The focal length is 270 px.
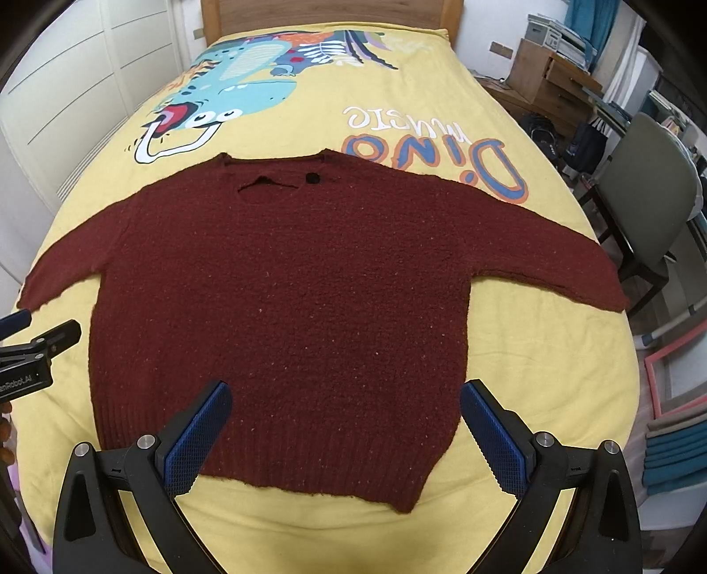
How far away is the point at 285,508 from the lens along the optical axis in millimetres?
201

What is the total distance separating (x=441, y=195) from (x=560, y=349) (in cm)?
27.0

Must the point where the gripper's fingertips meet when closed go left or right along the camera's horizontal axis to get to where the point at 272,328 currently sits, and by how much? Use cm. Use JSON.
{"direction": "left", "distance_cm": 7.8}

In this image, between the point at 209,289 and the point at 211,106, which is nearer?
the point at 209,289

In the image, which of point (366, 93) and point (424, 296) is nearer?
point (424, 296)

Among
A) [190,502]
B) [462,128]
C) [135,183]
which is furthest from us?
[462,128]

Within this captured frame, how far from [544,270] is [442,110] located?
0.522m

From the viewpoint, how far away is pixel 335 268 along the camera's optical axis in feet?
0.984

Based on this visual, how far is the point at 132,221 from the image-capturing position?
32.2cm

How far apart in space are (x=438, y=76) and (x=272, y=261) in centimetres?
102.4

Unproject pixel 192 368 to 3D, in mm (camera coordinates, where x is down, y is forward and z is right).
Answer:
(68, 243, -162)

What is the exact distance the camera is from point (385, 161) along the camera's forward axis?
416 mm

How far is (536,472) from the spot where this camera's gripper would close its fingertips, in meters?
0.093

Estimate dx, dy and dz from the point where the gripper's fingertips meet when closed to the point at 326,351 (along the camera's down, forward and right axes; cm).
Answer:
(1.1, 13.1, -2.3)

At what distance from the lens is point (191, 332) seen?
0.260 m

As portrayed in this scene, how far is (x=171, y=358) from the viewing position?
0.808ft

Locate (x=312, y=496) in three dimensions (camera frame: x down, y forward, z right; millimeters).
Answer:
(183, 209, -35)

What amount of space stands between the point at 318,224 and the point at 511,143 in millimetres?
583

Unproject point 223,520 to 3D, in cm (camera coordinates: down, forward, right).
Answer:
(21.4, 18.3, -12.4)

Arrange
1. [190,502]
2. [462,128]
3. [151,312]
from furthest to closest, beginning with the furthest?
[462,128] → [151,312] → [190,502]

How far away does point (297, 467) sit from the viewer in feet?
0.697

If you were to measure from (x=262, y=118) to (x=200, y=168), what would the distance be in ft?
0.785

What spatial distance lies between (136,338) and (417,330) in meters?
0.327

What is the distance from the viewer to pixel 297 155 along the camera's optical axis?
16.22 inches

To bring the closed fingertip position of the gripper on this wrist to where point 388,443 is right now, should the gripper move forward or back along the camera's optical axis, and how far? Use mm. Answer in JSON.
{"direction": "forward", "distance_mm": 95}

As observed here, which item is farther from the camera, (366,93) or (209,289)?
(366,93)

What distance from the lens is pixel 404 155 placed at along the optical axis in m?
0.425
